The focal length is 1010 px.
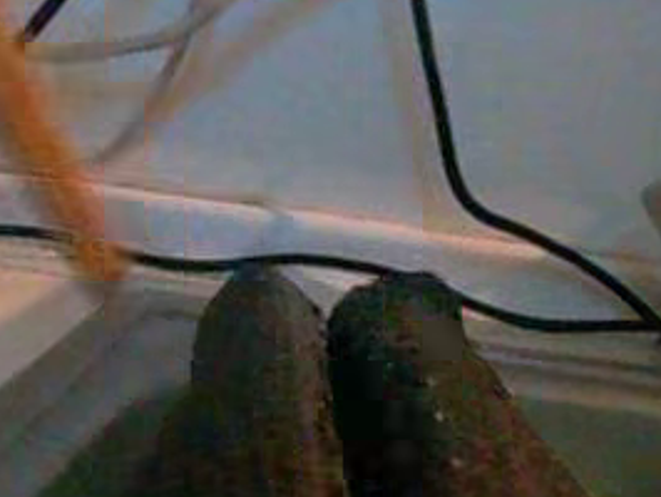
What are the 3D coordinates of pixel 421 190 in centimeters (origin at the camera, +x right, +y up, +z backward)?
(4.4, 2.9, -49.6)

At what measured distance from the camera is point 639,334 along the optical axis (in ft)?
1.56

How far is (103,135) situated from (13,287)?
10.2 centimetres

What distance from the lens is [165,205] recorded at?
1.635 ft

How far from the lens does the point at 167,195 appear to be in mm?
502

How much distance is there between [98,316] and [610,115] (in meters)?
0.26

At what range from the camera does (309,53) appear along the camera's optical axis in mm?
483

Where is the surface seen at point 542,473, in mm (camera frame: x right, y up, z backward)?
(15, -15, -70)

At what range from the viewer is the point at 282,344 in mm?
81

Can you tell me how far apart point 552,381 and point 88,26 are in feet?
0.90

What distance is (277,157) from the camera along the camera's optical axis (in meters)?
0.50

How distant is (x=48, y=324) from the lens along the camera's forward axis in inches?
15.67

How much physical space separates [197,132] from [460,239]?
0.461ft

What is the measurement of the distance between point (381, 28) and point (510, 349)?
0.531 ft

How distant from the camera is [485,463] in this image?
69 mm

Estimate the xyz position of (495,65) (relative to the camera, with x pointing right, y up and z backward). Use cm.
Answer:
(7.8, 8.7, -48.0)

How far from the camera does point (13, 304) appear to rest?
0.41 meters
